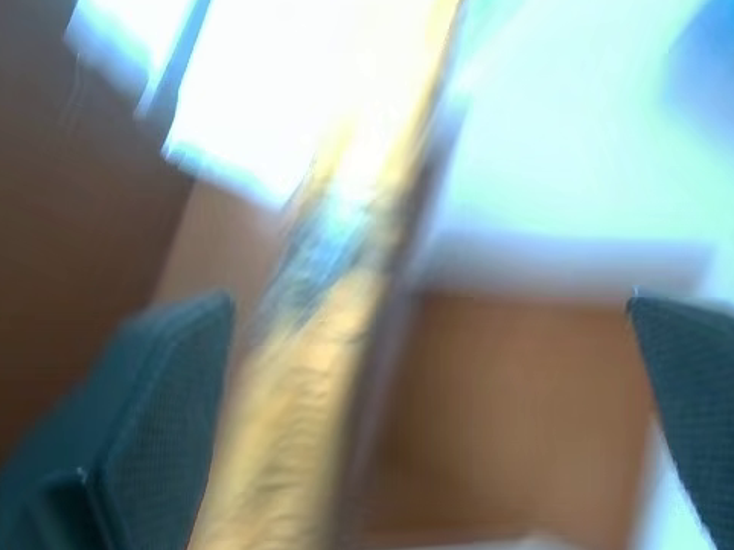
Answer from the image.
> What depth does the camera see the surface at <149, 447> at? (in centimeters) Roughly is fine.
7 centimeters.
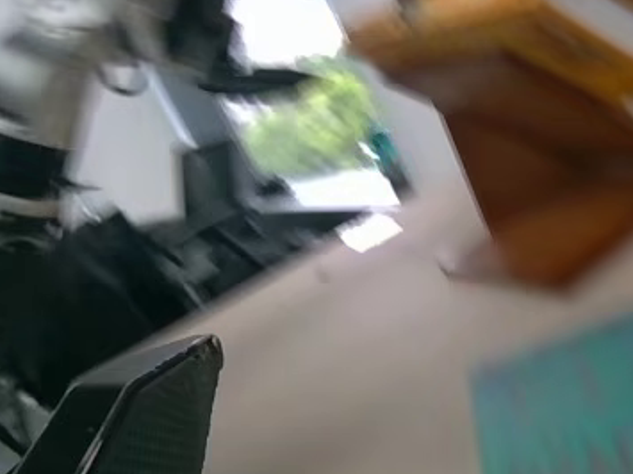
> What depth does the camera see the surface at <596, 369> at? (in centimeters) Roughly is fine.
37 centimeters.
